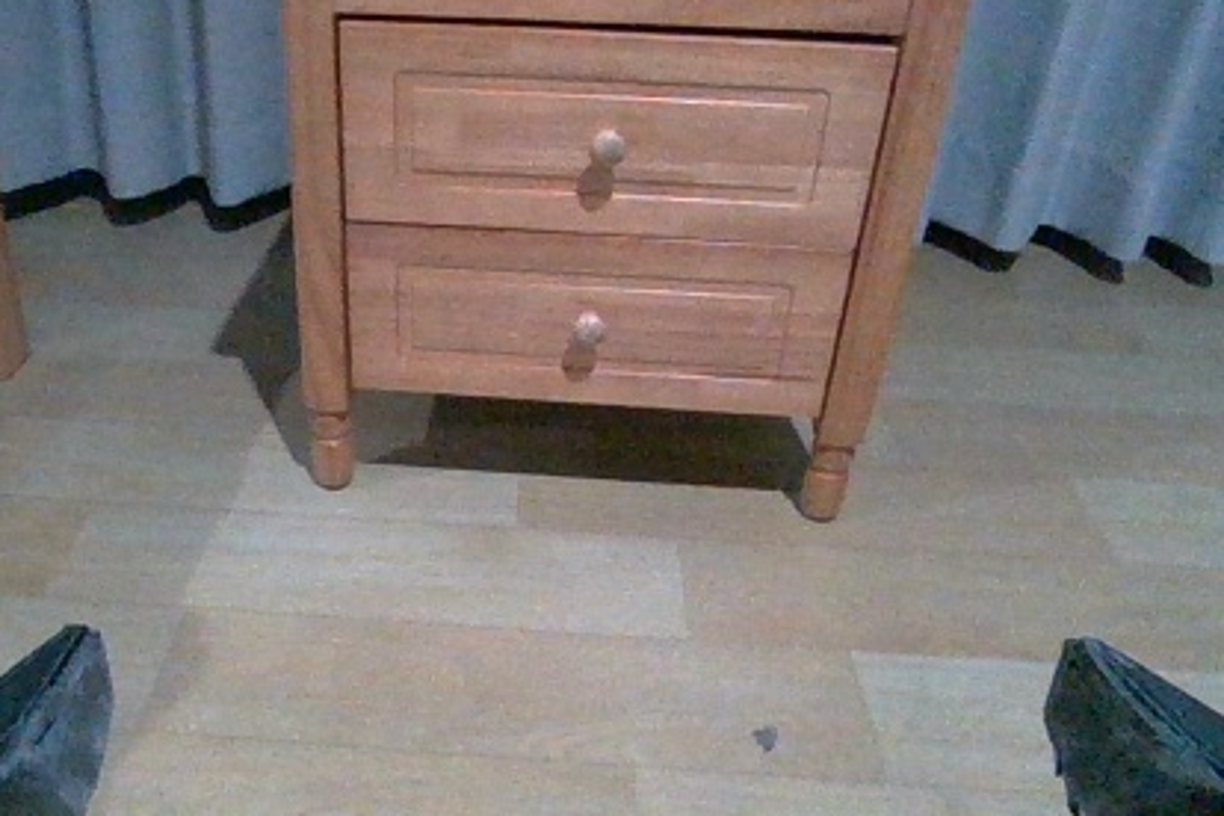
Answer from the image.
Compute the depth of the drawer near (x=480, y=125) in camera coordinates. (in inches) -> Looking through the camera, the drawer near (x=480, y=125) is about 31.7 inches away.
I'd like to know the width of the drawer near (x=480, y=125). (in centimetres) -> The drawer near (x=480, y=125) measures 13.5 centimetres across.
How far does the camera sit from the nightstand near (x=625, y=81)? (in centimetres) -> Looking through the camera, the nightstand near (x=625, y=81) is about 78.4 centimetres away.
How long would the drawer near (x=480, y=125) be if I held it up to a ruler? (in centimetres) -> The length of the drawer near (x=480, y=125) is about 36.0 centimetres.
